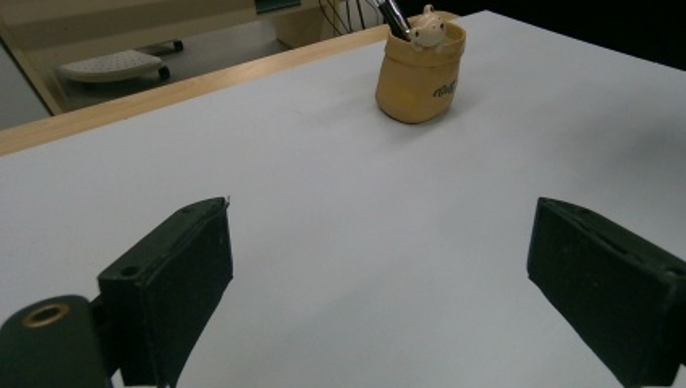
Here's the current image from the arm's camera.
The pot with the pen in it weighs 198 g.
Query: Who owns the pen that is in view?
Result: Can't tell from the photo.
Query: Give the 3D distance separating the spot at pixel (112, 348) and the spot at pixel (387, 240).
Result: 20.1 cm.
Query: Give an estimate of the distance between the holder at (419, 76) and the spot at pixel (418, 71).
Result: 0.5 cm.
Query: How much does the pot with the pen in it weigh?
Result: The pot weighs 198 g.
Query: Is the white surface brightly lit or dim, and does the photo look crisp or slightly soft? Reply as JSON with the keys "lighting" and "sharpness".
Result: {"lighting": "dim", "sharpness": "slightly soft"}
Query: Depth of the holder at (419, 76) minus depth of the spot at pixel (481, 236)?
Result: 7.1 cm.
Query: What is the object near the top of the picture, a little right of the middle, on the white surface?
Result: It is a yellowish-brown pot-shaped holder with a small animal figure on its rim.
